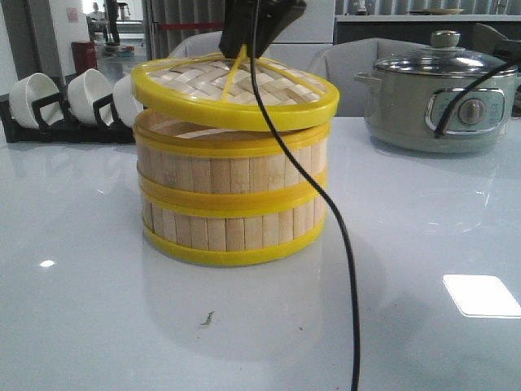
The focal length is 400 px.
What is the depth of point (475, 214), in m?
0.503
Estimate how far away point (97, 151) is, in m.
0.753
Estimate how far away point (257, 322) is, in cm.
33.4
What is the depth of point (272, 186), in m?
0.380
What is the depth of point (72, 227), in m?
0.483
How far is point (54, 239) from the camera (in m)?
0.456
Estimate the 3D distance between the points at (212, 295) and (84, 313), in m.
0.110
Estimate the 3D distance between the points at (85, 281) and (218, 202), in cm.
15.1
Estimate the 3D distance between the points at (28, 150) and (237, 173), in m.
0.576
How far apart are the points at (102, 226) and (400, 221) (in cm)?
36.5
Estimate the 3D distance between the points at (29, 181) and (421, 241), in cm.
56.0
